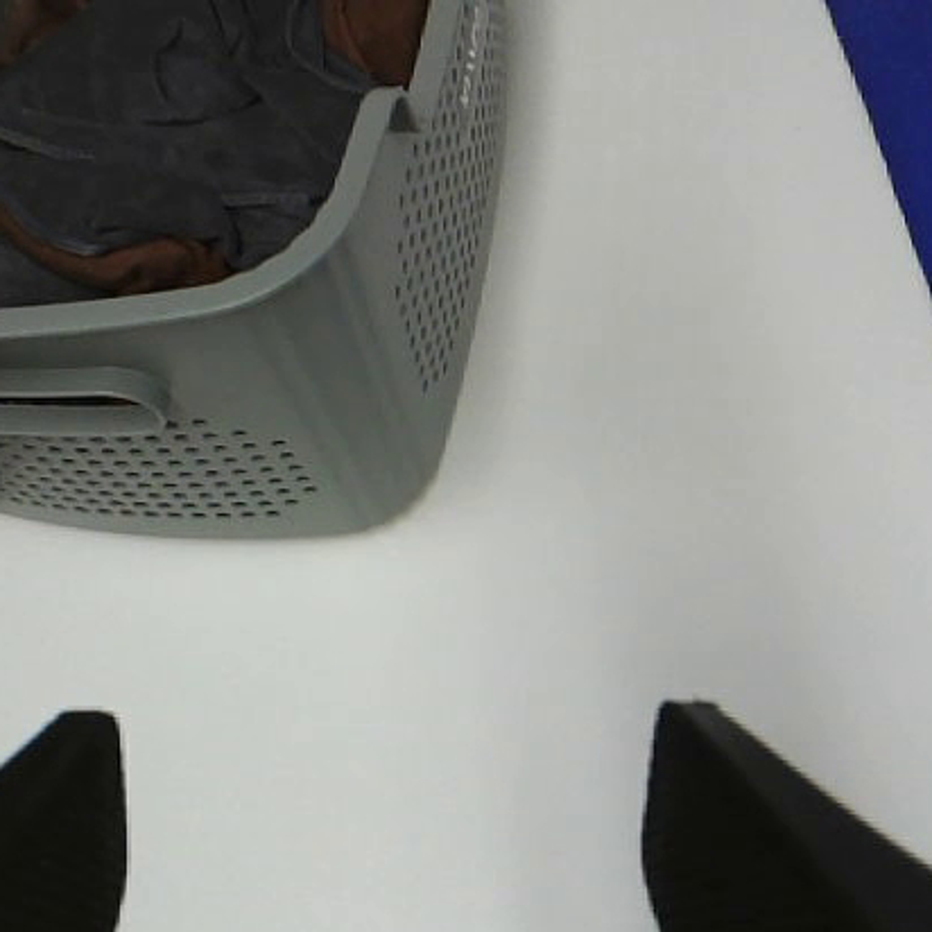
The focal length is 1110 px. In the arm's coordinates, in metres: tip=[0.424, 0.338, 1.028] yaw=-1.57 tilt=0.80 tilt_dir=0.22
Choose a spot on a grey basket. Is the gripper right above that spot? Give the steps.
Grey basket: pixel (277, 401)
Going straight down, the gripper lands at: (541, 924)
Offset right in the image: about -0.068 m
Offset up in the image: about 0.146 m
Image right, in the arm's axes = (cos(yaw), sin(yaw)) = (cos(-1.57), sin(-1.57)) = (0.001, -1.000)
Image up, in the arm's axes = (-sin(yaw), cos(yaw)) = (1.000, 0.001)
Move = offset right * image right + offset up * image up = -0.068 * (0.001, -1.000) + 0.146 * (1.000, 0.001) = (0.146, 0.068) m
Goal = tip + move = (0.424, 0.338) + (0.146, 0.068) = (0.570, 0.406) m
Length of the move = sqrt(0.146^2 + 0.068^2) = 0.161 m
Lined up (within 0.02 m)? 0.161 >= 0.02, so no
